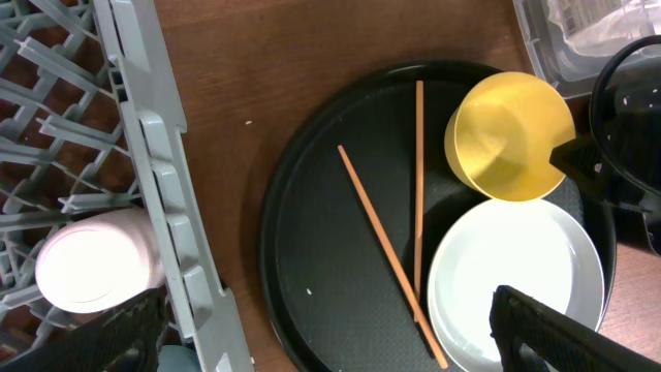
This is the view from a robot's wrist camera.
Input: how far left right up down to get on the chopstick located at (432,341)
a) 10 cm to the left; 21 cm up
b) 10 cm to the right; 21 cm up
c) 10 cm to the left; 21 cm down
d) 10 cm to the right; 21 cm down
Output: d) 10 cm to the right; 21 cm down
Input: Teleop check — nudging the hand 9 cm forward, would it still be short of the black tray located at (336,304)?
a) No
b) Yes
Output: b) Yes
Input: Is the white plate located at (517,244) leftwards compared to the claw?
a) Yes
b) No
Output: b) No
Input: Does the yellow bowl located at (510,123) lie left or right of the jaws?
a) right
b) left
Output: a) right
Input: If I'm looking through this camera, how far away is the yellow bowl?
a) 35 cm
b) 17 cm
Output: a) 35 cm
